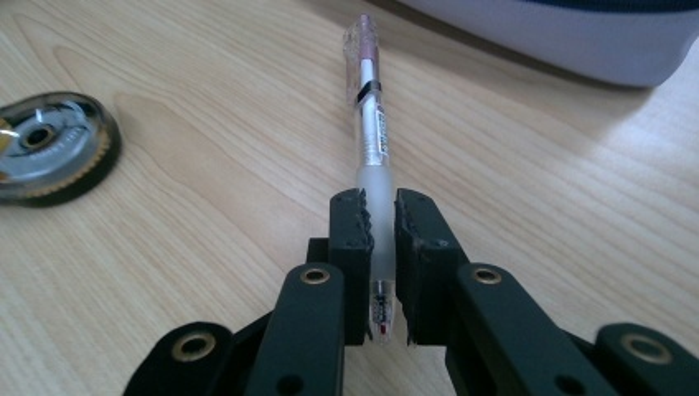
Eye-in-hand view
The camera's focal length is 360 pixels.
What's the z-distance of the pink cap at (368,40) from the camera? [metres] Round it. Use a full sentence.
The estimated depth of the pink cap at (368,40) from the camera is 0.16 metres.
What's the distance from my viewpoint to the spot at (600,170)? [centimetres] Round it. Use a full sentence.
The spot at (600,170) lies at roughly 14 centimetres from the camera.
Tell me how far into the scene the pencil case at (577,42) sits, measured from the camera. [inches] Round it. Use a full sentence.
The pencil case at (577,42) has a depth from the camera of 6 inches.
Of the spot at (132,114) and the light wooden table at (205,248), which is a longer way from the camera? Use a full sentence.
Of the two, the spot at (132,114) and the light wooden table at (205,248), the farther is the spot at (132,114).
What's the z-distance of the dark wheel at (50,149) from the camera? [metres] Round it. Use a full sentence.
The dark wheel at (50,149) appears at a camera distance of 0.13 metres.
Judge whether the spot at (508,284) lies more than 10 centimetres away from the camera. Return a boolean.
False
